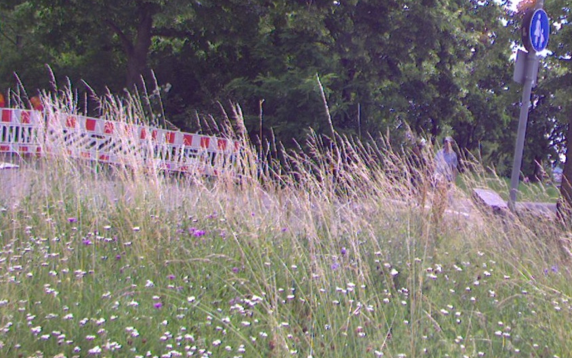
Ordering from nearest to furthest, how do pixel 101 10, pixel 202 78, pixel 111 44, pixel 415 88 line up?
pixel 101 10, pixel 202 78, pixel 111 44, pixel 415 88

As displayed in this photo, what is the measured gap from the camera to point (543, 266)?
5342 millimetres

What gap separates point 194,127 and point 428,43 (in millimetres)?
6537

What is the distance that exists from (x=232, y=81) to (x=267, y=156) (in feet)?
7.06

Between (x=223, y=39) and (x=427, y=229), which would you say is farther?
(x=223, y=39)

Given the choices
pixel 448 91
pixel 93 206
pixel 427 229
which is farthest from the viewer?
pixel 448 91

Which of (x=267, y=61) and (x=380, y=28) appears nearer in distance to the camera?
(x=380, y=28)

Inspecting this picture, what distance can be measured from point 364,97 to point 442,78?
2.44 metres

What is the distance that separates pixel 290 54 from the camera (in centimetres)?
2117

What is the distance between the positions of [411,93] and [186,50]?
14.0 m

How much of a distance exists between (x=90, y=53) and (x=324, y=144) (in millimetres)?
10557

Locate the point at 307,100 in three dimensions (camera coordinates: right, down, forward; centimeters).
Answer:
(55, -186, 1661)

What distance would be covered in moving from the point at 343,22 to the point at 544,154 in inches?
1211

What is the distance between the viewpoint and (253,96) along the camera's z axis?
20477 millimetres

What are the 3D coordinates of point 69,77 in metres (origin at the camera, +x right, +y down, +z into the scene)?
(-6.05, -2.85, 20.94)

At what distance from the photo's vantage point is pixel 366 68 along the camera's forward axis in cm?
1748

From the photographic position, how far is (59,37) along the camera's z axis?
72.6 feet

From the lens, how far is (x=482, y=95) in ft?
123

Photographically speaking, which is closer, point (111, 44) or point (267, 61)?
point (267, 61)

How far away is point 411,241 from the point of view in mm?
5079

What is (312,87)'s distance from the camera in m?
15.8

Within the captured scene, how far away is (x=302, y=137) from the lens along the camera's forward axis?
16592 mm

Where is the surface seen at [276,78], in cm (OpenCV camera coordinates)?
(-21, -251, 1781)
